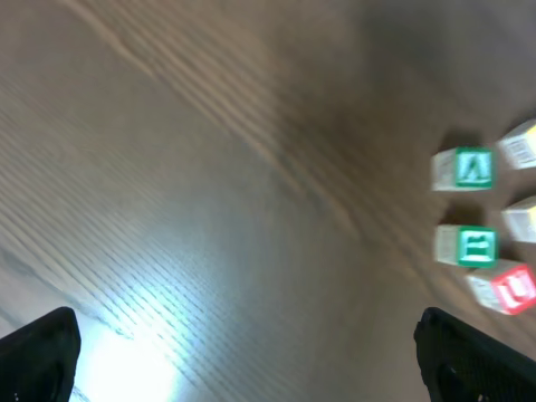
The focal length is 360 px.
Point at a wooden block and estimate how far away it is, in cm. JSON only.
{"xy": [505, 286], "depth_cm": 27.2}
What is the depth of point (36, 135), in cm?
30.7
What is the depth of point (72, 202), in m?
0.305
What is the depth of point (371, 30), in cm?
31.0
